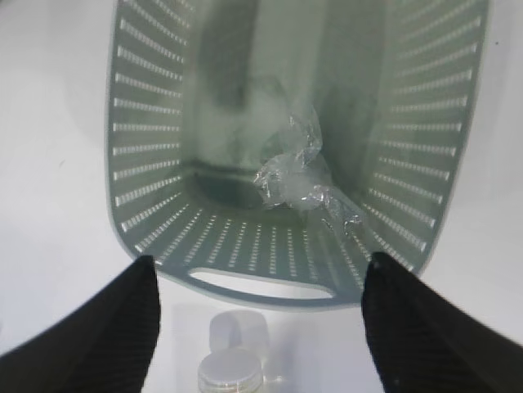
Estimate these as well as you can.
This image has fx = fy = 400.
(1) How far is the green basket near x=245, y=246 displaced sideways from the gripper fingers? Give it in centimeters. Format: JSON Count left as positive.
Solution: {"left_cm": 0.6}
(2) Tell me the along-axis distance from the gripper's tips to the green basket near x=245, y=246. Give it in centimeters. Format: JSON
Solution: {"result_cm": 9.5}
